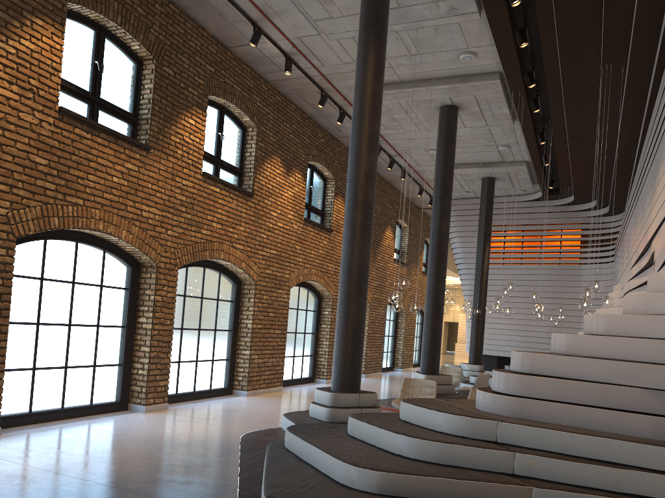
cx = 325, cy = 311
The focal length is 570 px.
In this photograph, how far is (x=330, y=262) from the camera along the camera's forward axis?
47.2 feet

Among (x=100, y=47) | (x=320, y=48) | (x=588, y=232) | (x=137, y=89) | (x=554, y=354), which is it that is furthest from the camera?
(x=588, y=232)

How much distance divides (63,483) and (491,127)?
10.8m

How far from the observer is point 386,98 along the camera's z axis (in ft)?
36.6

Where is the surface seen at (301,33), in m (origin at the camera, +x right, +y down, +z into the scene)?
(-0.40, -4.44, 9.16)

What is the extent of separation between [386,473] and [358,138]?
180 inches

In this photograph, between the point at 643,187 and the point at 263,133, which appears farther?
the point at 263,133

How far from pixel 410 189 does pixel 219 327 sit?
10212 mm

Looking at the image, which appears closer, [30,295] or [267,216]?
[30,295]

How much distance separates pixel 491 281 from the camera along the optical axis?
1908 cm

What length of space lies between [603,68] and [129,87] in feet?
22.7

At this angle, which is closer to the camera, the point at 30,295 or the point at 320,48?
the point at 30,295

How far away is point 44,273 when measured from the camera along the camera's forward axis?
285 inches

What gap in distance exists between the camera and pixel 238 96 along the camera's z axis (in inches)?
404

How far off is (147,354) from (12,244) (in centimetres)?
271

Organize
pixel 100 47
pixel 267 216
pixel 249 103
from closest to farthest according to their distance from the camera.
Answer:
pixel 100 47 → pixel 249 103 → pixel 267 216

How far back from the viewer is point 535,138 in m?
12.6

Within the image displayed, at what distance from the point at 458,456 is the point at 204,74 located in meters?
7.70

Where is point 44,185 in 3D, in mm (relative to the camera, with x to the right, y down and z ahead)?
(-3304, -1479, 6724)

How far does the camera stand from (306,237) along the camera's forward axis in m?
13.1

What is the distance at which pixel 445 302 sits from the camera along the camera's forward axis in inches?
496

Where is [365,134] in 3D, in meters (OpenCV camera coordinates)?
(0.50, -2.21, 7.15)

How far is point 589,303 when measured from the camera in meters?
8.04
